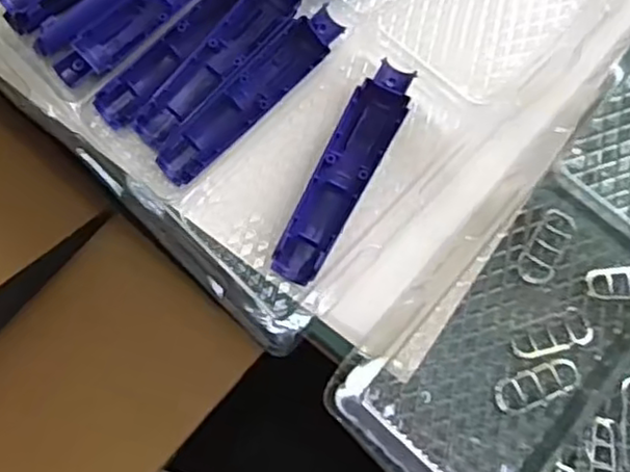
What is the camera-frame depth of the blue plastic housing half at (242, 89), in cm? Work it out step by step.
Edge pixels: (163, 174), (333, 19)
Actual size across the line of sight ~ 16.4 cm
Size in the image = sqrt((333 - 163)**2 + (174 - 19)**2) = 230 px
Focal length ~ 710 px
Depth = focal length * actual size / size in the image = 710 * 16.4 / 230 = 50.6 cm
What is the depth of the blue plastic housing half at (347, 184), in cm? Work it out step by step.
Edge pixels: (397, 70), (287, 281)
Actual size across the line of sight ~ 16.3 cm
Size in the image = sqrt((397 - 287)**2 + (281 - 70)**2) = 238 px
Depth = focal length * actual size / size in the image = 710 * 16.3 / 238 = 48.6 cm
